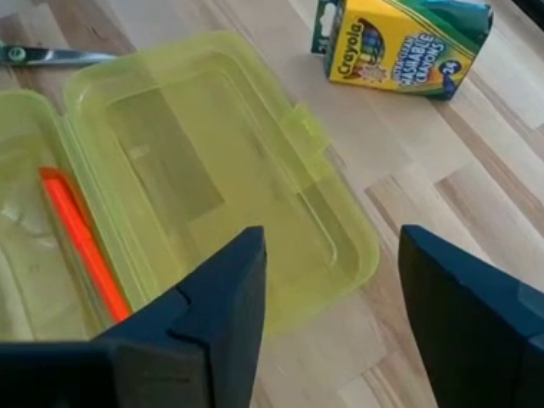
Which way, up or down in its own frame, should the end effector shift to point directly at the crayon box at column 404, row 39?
up
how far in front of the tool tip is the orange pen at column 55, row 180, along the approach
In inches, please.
7.5 in
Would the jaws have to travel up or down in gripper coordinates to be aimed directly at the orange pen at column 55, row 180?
down
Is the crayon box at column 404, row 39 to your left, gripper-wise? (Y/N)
N
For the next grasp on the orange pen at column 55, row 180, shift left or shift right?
left
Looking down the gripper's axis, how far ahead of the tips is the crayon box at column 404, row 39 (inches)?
9.2 in
